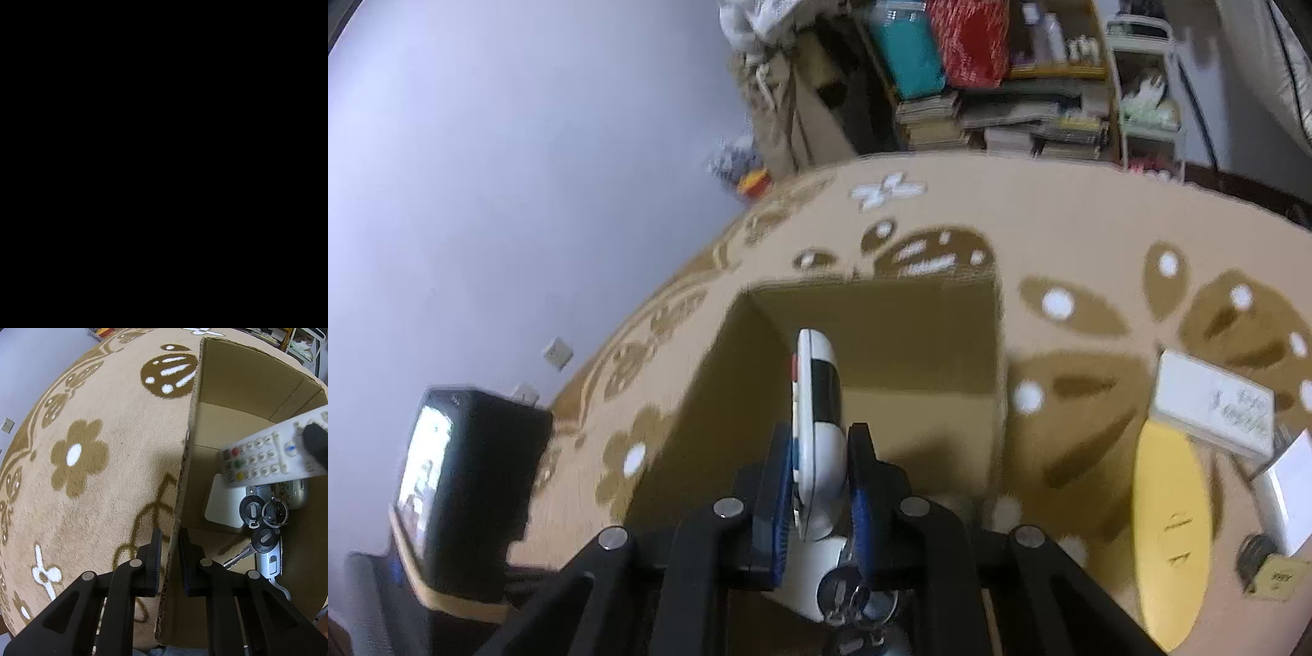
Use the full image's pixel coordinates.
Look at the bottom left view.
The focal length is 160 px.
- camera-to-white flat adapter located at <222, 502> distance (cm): 14.9
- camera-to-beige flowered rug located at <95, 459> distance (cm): 19.3
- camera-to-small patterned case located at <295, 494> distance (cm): 11.4
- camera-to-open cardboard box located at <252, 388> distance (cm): 12.8
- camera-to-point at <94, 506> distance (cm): 18.4
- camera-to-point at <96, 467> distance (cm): 19.1
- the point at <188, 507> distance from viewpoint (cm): 17.0
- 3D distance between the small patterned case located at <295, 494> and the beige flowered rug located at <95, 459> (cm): 23.9
